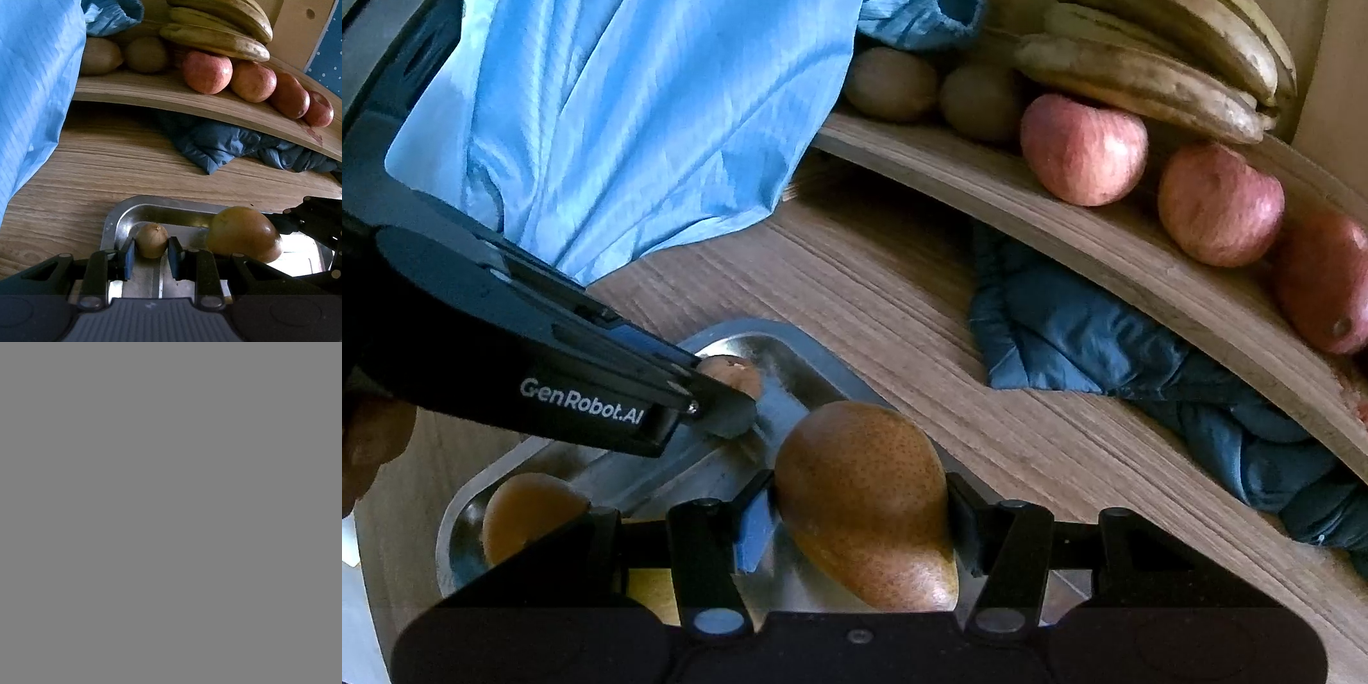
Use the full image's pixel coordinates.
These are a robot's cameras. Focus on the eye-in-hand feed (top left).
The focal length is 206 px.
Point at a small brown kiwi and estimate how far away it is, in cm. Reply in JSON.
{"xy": [151, 240], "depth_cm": 15.4}
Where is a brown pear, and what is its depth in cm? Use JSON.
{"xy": [243, 234], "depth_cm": 14.7}
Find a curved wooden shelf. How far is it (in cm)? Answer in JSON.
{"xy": [177, 96], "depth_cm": 20.9}
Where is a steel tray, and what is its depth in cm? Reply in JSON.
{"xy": [121, 219], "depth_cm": 17.4}
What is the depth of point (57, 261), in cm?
9.0
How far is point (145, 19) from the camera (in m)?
0.198
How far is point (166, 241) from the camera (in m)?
0.158
